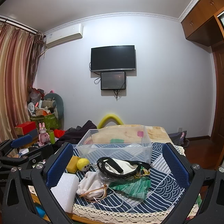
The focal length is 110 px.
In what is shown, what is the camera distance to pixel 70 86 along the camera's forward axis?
5.809 feet

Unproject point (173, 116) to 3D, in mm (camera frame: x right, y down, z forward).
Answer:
(1051, 75, 1631)

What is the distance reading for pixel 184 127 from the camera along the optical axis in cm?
163.4

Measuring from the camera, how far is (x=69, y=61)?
1693mm

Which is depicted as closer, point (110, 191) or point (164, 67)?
point (110, 191)

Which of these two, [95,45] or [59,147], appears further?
[95,45]

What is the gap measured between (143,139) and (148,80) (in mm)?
1376

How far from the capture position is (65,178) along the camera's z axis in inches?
9.04

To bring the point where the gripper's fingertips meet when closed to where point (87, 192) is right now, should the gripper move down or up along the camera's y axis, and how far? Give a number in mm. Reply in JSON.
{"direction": "down", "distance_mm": 153}

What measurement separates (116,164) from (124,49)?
1675 millimetres

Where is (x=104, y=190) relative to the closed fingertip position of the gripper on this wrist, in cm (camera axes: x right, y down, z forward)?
(-2.8, 15.2, 8.0)

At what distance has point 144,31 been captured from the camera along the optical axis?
4.645ft

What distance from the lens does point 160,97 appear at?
1.603m

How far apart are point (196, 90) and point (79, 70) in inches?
84.35

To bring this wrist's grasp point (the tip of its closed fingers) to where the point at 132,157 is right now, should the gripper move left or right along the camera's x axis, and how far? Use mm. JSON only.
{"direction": "right", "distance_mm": 58}

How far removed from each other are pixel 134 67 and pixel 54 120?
5.257 ft

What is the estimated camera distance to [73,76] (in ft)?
5.683

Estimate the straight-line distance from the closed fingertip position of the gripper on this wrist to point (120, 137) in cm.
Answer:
36.5

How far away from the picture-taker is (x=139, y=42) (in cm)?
147.4

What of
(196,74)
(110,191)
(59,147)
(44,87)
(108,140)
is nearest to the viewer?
(110,191)

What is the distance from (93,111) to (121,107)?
47.7 centimetres

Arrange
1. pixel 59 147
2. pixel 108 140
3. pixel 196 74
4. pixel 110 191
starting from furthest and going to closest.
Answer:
1. pixel 196 74
2. pixel 59 147
3. pixel 108 140
4. pixel 110 191

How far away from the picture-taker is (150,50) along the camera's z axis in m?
1.480

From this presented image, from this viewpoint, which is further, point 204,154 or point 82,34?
point 82,34

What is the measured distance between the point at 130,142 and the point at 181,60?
5.973 ft

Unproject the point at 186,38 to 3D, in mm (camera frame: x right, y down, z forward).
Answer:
(1372, -1407, 1252)

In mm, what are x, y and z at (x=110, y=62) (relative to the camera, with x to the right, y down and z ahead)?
(-30, -772, 1550)
